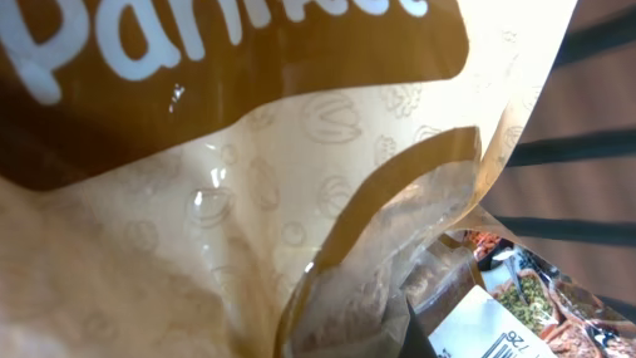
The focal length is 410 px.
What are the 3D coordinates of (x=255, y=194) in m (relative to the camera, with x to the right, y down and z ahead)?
(-0.012, 0.003, 0.078)

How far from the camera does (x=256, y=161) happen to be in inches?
3.07

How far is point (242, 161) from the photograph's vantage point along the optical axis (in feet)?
0.256

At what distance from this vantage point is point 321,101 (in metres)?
0.079

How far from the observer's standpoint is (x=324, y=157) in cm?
7.8

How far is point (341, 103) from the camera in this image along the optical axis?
7.9cm

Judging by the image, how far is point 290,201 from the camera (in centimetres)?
7.7

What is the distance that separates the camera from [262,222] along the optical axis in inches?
3.04

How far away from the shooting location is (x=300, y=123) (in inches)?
3.08

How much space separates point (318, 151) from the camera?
0.256 feet
